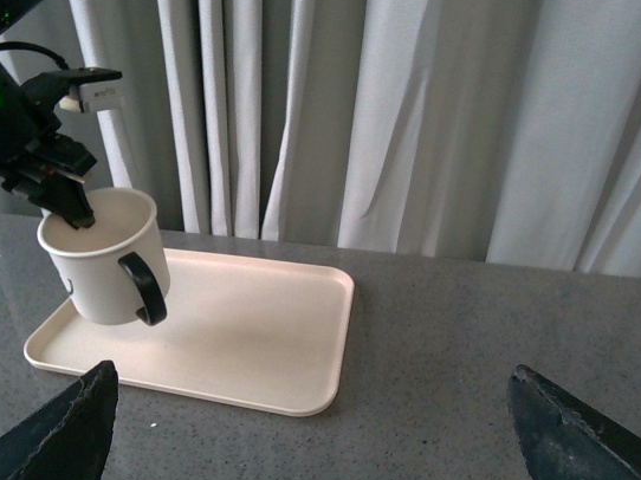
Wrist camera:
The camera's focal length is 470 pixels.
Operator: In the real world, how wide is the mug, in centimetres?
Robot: 8.7
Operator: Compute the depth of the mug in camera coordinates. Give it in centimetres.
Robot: 36.4
